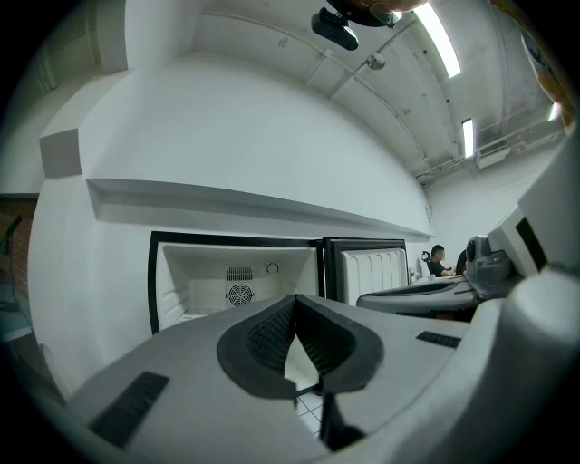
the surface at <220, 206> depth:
62 cm
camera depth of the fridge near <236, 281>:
44 cm
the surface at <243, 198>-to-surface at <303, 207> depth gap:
14 cm
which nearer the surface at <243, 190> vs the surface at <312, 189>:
the surface at <243, 190>
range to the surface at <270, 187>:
61 cm
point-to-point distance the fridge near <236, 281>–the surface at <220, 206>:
38 cm
